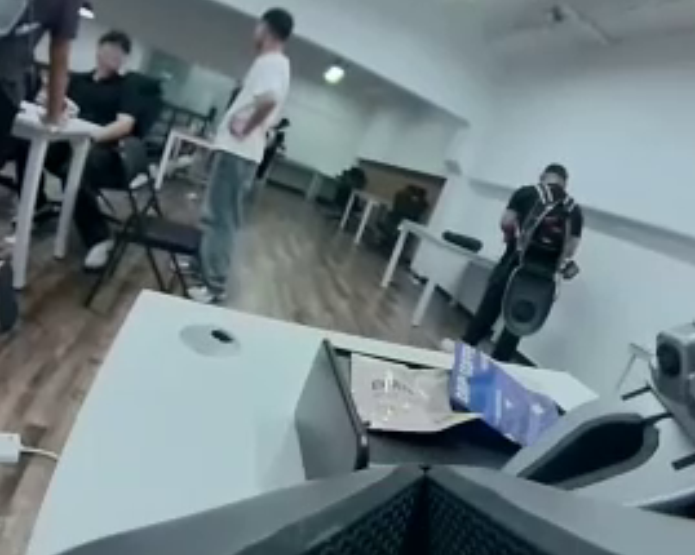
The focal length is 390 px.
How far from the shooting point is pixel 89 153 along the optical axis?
78.52 inches

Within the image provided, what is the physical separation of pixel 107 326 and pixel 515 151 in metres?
3.787

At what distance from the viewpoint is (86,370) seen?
132.7 centimetres

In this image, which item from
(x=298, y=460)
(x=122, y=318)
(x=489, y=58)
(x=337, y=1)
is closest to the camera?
(x=298, y=460)

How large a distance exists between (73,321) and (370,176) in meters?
4.874

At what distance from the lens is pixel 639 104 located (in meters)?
2.368

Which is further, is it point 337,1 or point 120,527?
point 337,1

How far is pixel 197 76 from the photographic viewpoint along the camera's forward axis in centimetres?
494.1

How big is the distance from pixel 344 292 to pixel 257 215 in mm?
2168

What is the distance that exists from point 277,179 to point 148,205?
4.078 meters

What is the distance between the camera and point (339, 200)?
5928mm

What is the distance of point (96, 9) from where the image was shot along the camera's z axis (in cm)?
370.6

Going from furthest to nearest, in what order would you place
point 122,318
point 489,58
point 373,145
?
point 373,145
point 489,58
point 122,318

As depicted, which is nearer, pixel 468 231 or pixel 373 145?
pixel 468 231

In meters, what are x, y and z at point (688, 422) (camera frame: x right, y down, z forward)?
(0.142, 0.063, 0.122)

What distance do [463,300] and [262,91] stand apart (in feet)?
9.481

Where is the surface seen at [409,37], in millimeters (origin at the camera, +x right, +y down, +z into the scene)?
(612, -2676, 3895)

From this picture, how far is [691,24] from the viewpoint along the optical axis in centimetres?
190.4

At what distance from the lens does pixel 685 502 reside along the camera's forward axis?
9.6cm

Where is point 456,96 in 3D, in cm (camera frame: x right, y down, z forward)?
(122.5, -214.6, 422.0)

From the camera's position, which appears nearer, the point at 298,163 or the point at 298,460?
the point at 298,460

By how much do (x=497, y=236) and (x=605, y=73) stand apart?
6.092 feet

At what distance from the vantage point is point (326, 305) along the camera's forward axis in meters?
2.883
